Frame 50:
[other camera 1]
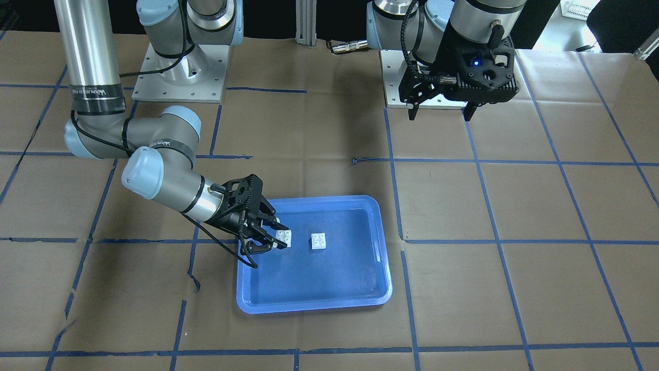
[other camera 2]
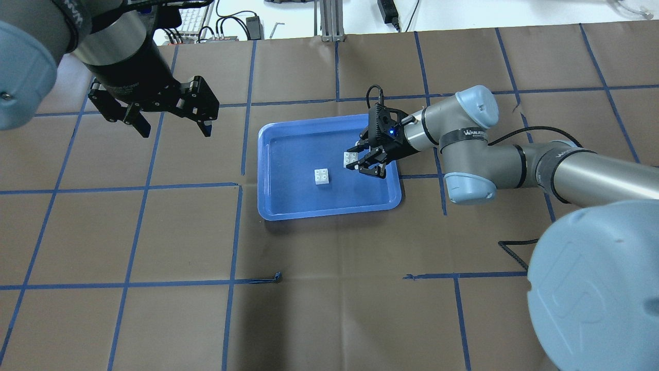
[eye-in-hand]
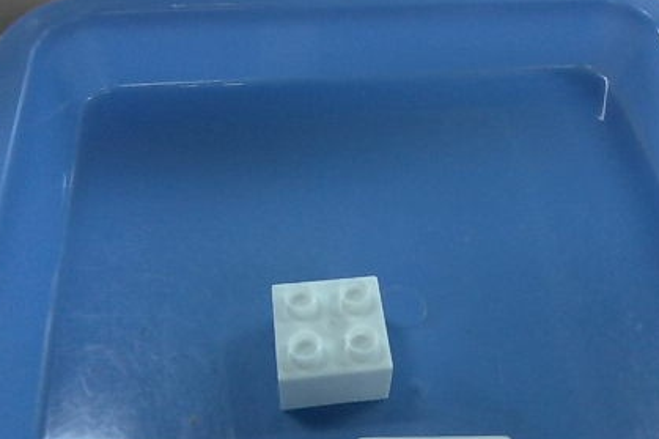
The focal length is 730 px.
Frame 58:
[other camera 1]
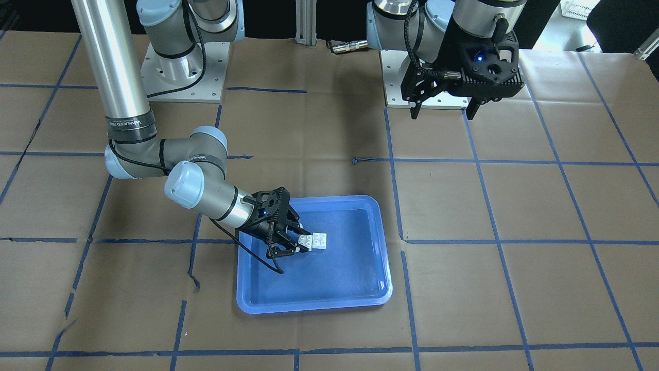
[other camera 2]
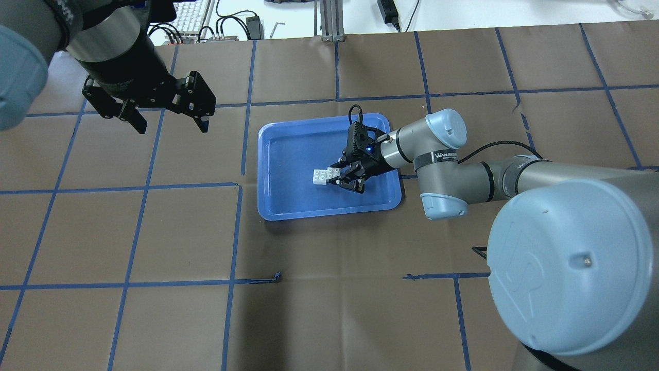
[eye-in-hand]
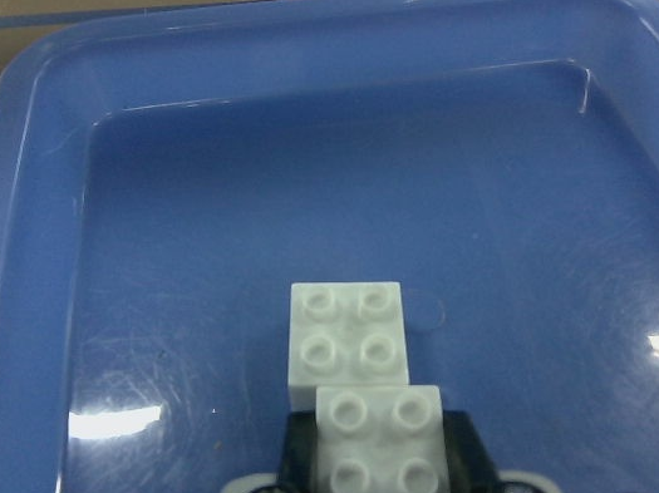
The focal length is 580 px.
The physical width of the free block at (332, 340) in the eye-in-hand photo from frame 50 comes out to 3.1 centimetres.
